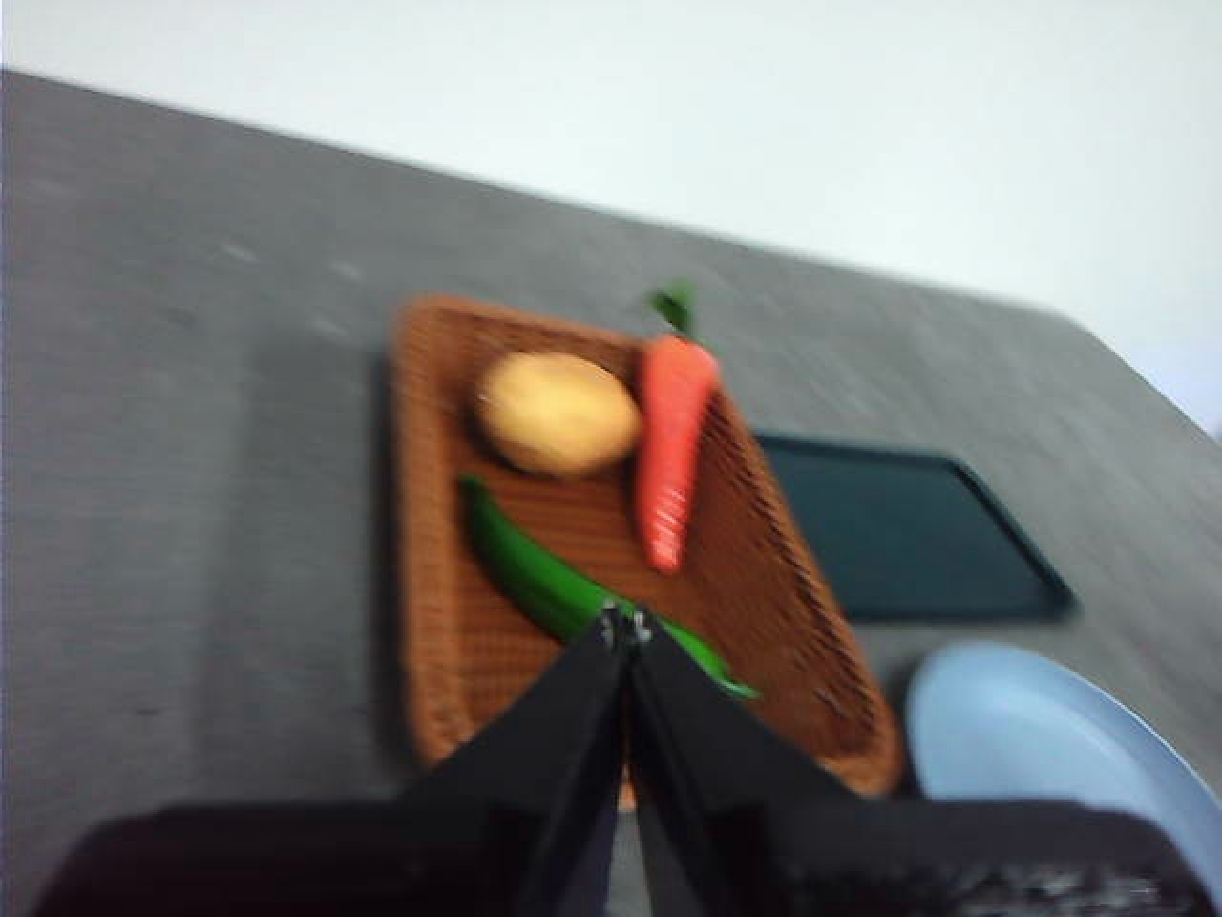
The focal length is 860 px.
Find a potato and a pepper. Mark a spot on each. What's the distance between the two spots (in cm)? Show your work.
Potato: at (558, 411), depth ≈ 42.6 cm
Pepper: at (545, 579), depth ≈ 37.5 cm
Difference in the image plane ≈ 7.6 cm
Depth difference = 42.6 - 37.5 = 5.1 cm
Distance = sqrt(difference in the image plane^2 + depth difference^2) = sqrt(7.6^2 + 5.1^2) = 9.2 cm
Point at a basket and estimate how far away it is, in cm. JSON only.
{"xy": [430, 633], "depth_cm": 29.6}
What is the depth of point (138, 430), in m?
0.397
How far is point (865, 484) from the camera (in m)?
0.607
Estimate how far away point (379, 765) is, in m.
0.322
